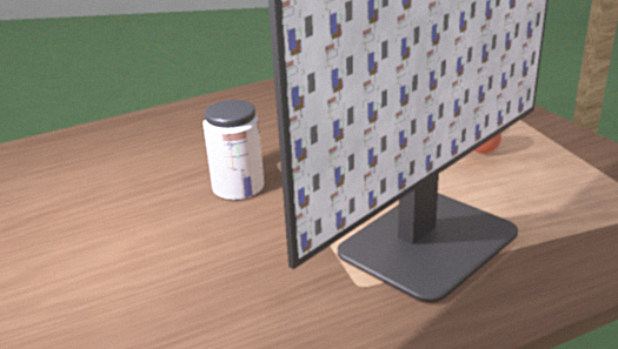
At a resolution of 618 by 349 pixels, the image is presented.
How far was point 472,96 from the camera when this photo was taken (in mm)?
907

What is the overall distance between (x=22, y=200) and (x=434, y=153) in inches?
27.18

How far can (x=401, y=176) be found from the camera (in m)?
0.842

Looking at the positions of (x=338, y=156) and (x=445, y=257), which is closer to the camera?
(x=338, y=156)

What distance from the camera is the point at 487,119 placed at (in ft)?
3.145

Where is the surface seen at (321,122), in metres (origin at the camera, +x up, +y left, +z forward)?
(0.053, -0.013, 0.694)

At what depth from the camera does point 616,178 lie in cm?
108.9

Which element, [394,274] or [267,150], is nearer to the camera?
[394,274]

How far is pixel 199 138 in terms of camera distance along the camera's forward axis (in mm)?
1283

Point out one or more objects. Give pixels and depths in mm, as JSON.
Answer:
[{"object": "monitor", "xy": [407, 86], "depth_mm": 788}, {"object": "jar", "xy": [233, 149], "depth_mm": 1028}]

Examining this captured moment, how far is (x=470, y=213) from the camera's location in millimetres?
1001

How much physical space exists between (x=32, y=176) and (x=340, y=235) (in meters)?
0.668

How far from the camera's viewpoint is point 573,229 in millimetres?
973

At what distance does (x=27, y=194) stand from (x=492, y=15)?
0.796m

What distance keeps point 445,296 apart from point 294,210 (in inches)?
10.24

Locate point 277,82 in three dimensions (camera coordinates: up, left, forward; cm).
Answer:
(8.7, 3.0, 63.4)

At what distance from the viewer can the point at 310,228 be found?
29.06 inches
